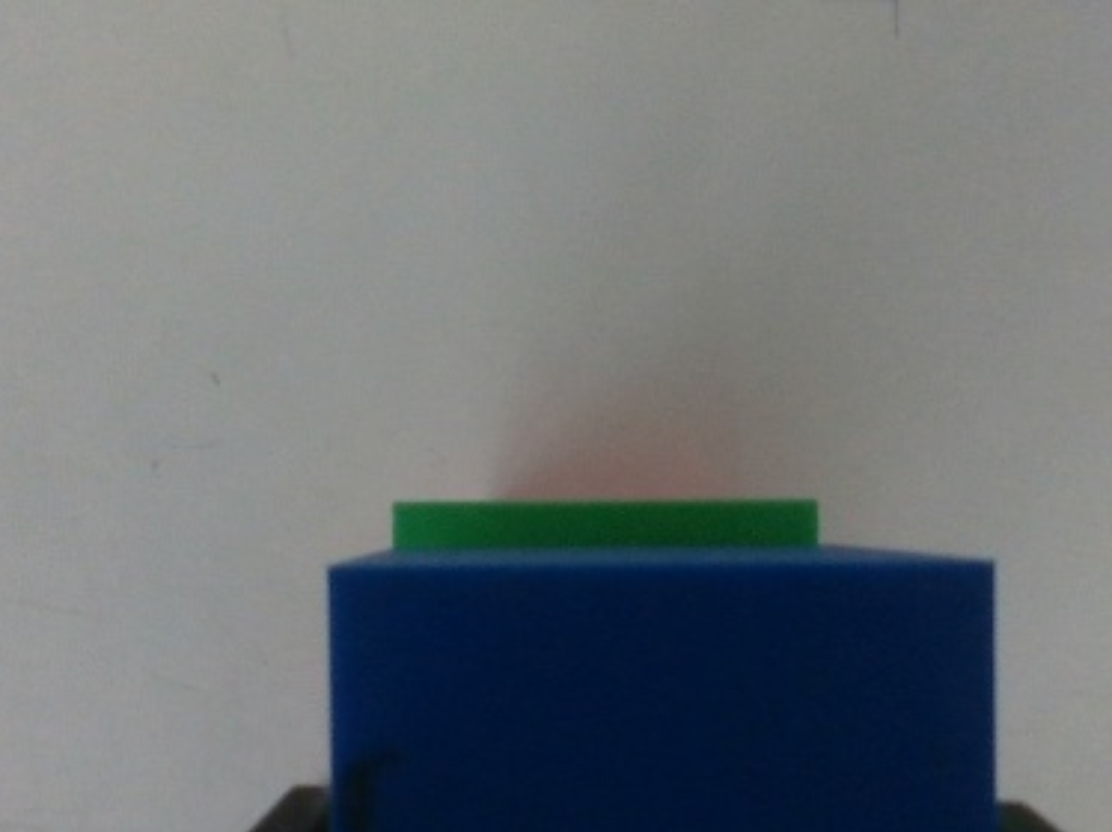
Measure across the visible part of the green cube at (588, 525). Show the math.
Physical size: about 7.9 cm
Edges: (393, 525), (819, 525)
Size in the image = 819 - 393 = 426 px
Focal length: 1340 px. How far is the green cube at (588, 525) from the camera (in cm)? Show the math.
Distance from the camera = focal length * physical size / size in the image = 1340 * 7.9 / 426 = 24.8 cm
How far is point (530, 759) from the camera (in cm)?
10.3
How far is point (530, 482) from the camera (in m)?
0.252
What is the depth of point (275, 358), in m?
0.253
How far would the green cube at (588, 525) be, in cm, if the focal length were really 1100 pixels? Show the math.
Distance from the camera = focal length * physical size / size in the image = 1100 * 7.9 / 426 = 20.4 cm
